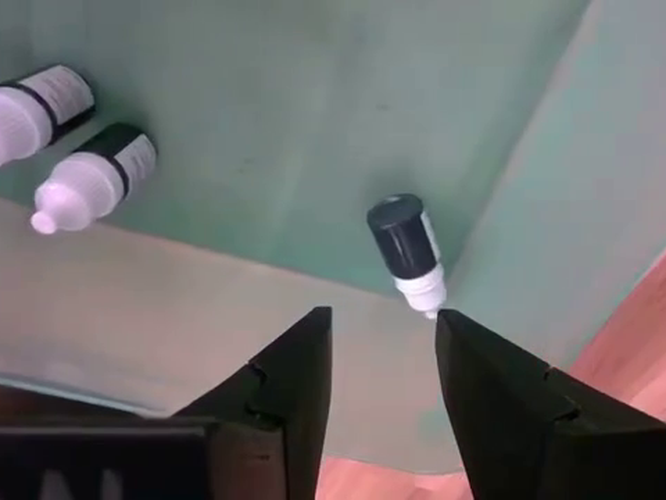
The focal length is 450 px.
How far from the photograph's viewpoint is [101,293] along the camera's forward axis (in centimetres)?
19.3

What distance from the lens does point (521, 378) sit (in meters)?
0.069

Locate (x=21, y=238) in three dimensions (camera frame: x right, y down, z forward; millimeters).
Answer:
(-121, -5, 179)

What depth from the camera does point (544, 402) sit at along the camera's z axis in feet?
0.203

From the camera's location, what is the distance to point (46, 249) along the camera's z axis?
0.595ft

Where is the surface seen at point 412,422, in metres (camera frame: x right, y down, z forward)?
(0.041, 0.088, 0.225)

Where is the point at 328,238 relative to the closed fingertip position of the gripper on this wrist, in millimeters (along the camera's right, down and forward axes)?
(-16, -25, 58)

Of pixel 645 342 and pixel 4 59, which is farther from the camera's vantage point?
pixel 645 342

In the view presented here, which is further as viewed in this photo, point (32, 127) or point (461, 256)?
point (461, 256)

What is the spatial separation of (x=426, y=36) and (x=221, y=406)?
11.2cm

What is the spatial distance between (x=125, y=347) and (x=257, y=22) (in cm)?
15.6

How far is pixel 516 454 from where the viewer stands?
0.217 feet

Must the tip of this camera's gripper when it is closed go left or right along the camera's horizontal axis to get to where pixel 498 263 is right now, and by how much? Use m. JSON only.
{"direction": "right", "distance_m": 0.048}

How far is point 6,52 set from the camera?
5.48 inches

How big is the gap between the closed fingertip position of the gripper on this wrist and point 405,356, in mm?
95

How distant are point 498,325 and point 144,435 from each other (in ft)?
0.560

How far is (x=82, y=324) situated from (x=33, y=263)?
0.035 meters

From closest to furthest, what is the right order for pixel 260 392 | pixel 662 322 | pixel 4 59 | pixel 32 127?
pixel 260 392
pixel 32 127
pixel 4 59
pixel 662 322

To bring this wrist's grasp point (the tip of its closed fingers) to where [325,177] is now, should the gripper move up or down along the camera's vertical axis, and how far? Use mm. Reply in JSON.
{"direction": "up", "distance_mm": 45}

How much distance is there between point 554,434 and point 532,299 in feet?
0.418

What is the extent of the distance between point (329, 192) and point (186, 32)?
0.064 m

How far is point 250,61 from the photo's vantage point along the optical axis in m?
0.134

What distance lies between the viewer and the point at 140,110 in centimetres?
14.6

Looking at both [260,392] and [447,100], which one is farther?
[447,100]

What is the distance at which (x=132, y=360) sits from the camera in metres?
0.216

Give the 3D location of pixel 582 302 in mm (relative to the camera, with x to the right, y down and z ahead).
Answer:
(98, 21, 172)

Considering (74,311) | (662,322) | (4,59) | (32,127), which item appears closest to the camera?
(32,127)
